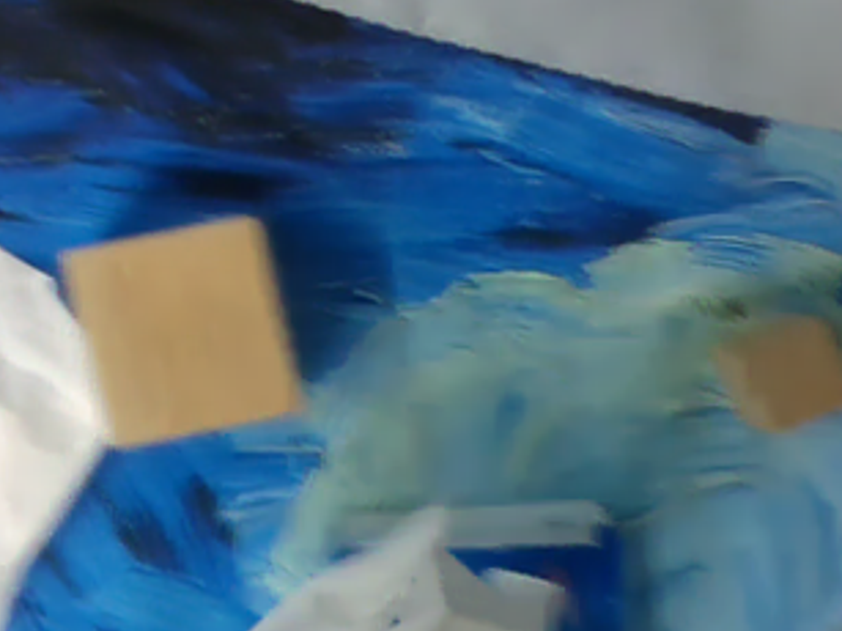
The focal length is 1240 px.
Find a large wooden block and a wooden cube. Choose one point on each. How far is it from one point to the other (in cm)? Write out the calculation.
Large wooden block: pixel (785, 374), depth ≈ 40.5 cm
Wooden cube: pixel (176, 297), depth ≈ 36.6 cm
Offset across the image ≈ 19.5 cm
Depth offset = 40.5 − 36.6 = 3.9 cm
Distance = √(offset across the image² + depth offset²) = √(19.5² + 3.9²) = 19.9 cm
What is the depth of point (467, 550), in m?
0.402
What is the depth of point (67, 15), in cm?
40.9
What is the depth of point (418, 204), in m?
0.420
